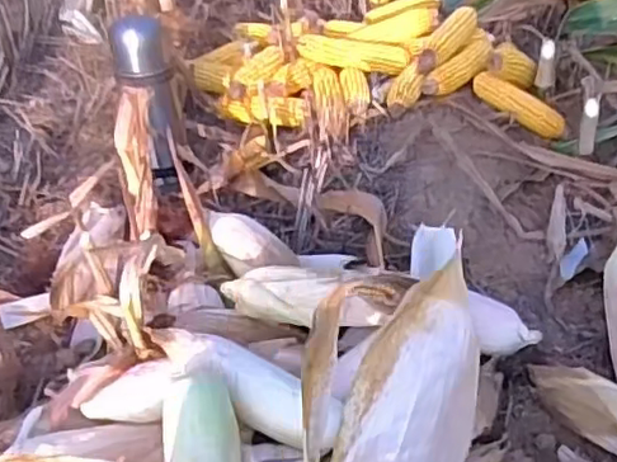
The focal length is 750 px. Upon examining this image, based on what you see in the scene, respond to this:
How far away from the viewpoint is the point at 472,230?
44.12 inches

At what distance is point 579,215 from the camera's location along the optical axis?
1060mm

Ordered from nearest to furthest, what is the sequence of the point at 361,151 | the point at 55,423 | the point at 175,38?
the point at 55,423
the point at 361,151
the point at 175,38

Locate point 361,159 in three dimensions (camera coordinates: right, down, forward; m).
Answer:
(0.091, -0.122, 1.284)

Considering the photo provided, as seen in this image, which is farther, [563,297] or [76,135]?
[76,135]

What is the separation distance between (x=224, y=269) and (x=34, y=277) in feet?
1.088

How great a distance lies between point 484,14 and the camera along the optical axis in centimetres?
173.0

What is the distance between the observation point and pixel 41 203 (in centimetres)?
128.9

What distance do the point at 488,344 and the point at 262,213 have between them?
50.4 cm

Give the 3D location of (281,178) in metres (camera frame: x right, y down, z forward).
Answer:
(-0.046, -0.091, 1.320)

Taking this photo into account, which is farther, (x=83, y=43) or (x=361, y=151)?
(x=83, y=43)

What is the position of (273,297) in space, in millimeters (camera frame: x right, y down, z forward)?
(-40, 78, 869)

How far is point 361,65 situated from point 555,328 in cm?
75.2

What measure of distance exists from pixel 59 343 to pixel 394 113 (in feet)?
2.344

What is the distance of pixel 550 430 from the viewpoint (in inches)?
32.62

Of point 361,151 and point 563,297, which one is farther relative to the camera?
point 361,151

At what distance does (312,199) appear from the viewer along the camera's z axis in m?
1.110

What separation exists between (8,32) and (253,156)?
76.6 cm

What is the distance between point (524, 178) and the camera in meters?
1.307

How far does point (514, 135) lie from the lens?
1.411 metres

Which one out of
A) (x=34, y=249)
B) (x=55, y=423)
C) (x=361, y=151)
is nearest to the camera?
(x=55, y=423)

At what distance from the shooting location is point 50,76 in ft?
5.532

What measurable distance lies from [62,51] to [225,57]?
0.413 m
